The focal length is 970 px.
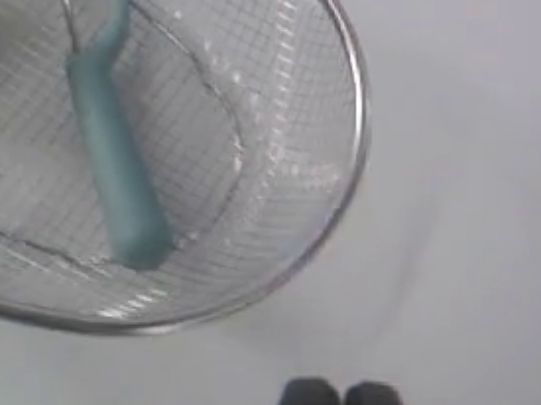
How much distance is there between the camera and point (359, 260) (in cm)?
43.8

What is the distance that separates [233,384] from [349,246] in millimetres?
82

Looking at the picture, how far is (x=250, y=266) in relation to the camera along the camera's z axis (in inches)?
15.80

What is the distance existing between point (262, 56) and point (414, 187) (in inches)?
3.71

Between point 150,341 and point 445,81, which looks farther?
point 445,81

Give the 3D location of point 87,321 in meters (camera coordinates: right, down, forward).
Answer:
(-0.065, 0.042, 0.351)

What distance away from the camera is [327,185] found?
390 mm

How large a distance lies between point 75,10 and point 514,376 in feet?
0.872

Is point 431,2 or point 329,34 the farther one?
point 431,2

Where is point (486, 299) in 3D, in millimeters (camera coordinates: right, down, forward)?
(99, 44, 436)

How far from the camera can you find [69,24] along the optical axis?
18.37 inches

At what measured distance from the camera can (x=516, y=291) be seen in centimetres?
43.9

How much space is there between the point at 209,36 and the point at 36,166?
0.331ft

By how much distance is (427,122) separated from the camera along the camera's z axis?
469 millimetres

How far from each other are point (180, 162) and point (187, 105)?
0.030 metres

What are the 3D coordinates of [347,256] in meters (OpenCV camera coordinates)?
(0.035, 0.025, 0.438)

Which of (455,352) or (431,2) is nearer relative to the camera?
(455,352)

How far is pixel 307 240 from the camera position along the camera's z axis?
370 millimetres

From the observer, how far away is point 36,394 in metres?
0.403

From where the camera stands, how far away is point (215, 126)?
454mm

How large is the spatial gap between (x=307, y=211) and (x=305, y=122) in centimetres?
5.2
